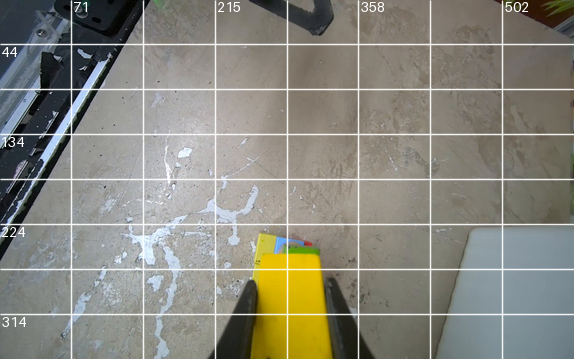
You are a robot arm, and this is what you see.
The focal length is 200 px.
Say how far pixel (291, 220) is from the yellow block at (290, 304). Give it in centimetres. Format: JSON {"value_cm": 17}
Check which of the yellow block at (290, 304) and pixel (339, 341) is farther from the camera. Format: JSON {"value": "yellow block at (290, 304)"}
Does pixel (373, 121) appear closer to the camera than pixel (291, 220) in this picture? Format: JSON {"value": false}
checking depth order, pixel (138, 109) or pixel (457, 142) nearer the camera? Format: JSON {"value": "pixel (138, 109)"}
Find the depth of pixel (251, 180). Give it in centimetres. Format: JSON {"value_cm": 26}
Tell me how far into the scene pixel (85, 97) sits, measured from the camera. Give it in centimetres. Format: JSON {"value_cm": 25}
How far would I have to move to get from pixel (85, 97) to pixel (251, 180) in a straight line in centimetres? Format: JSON {"value_cm": 23}
